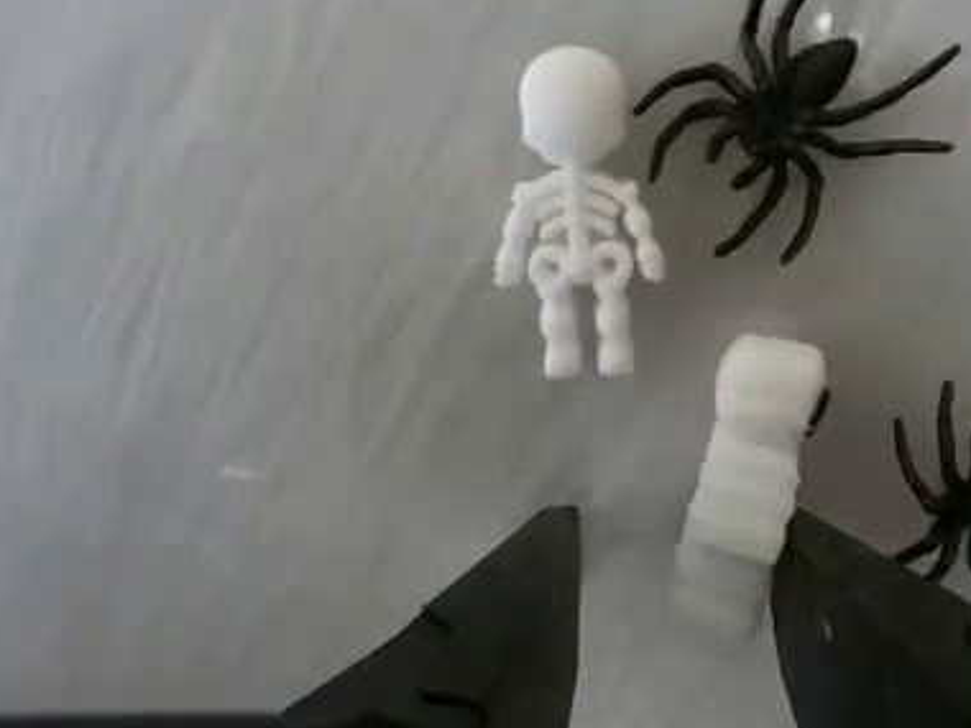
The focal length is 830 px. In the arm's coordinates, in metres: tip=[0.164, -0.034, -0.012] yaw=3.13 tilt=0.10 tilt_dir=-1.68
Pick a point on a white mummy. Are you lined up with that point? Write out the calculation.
White mummy: at (755, 473)
Where the gripper would land: (676, 544)
Gap right in the picture ≈ 0.008 m
Gap up in the picture ≈ 0.014 m
Picture right, in the arm's axes = (cos(yaw), sin(yaw)) = (cos(3.13), sin(3.13)) = (-1.000, 0.012)
Picture up, in the arm's axes = (-sin(yaw), cos(yaw)) = (-0.012, -1.000)
Move = gap right · picture right + gap up · picture up = 0.008 · (-1.000, 0.012) + 0.014 · (-0.012, -1.000) = (-0.008, -0.014) m
Goal = tip + move = (0.164, -0.034) + (-0.008, -0.014) = (0.156, -0.048) m
Length of the move = √((-0.008)² + (-0.014)²) = 0.016 m
Lined up (within 0.02 m)? 0.016 < 0.02, so yes
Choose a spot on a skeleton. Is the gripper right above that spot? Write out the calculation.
Skeleton: at (578, 208)
Where the gripper would land: (676, 544)
Gap right in the picture ≈ -0.012 m
Gap up in the picture ≈ 0.043 m
Picture right, in the arm's axes = (cos(yaw), sin(yaw)) = (cos(3.13), sin(3.13)) = (-1.000, 0.012)
Picture up, in the arm's axes = (-sin(yaw), cos(yaw)) = (-0.012, -1.000)
Move = gap right · picture right + gap up · picture up = -0.012 · (-1.000, 0.012) + 0.043 · (-0.012, -1.000) = (0.011, -0.043) m
Goal = tip + move = (0.164, -0.034) + (0.011, -0.043) = (0.175, -0.077) m
Length of the move = √(0.011² + (-0.043)²) = 0.044 m
Lined up (within 0.02 m)? 0.044 ≥ 0.02, so no
